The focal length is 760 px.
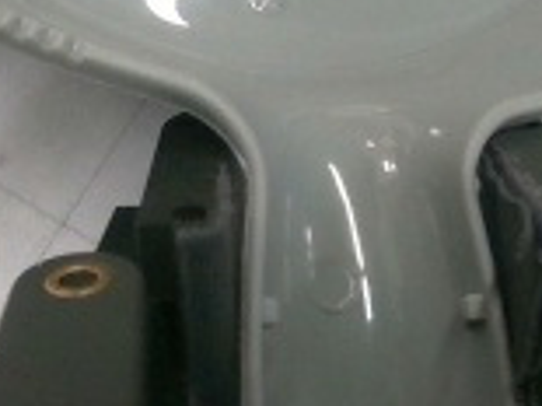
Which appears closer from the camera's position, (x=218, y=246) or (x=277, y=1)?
(x=218, y=246)

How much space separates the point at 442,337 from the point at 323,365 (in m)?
0.01

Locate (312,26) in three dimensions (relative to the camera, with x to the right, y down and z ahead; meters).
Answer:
(0.006, -0.026, 0.115)

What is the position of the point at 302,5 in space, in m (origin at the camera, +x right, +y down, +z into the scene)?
(0.005, -0.030, 0.117)

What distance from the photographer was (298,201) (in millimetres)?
88

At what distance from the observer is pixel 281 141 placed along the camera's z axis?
3.64 inches

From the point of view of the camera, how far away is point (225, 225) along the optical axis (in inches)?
2.94

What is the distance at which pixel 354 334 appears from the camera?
8.1 cm

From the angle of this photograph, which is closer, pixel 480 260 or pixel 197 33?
pixel 480 260

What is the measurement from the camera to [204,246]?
2.83 inches

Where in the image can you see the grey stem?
(372, 397)

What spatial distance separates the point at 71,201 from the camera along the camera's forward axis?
12.7cm

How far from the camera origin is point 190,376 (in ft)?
0.25

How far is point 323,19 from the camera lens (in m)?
0.12

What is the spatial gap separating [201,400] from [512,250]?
3.6 cm

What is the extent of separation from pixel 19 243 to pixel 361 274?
0.06m

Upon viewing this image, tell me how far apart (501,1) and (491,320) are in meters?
0.06

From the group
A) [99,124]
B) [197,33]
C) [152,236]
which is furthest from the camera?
[99,124]
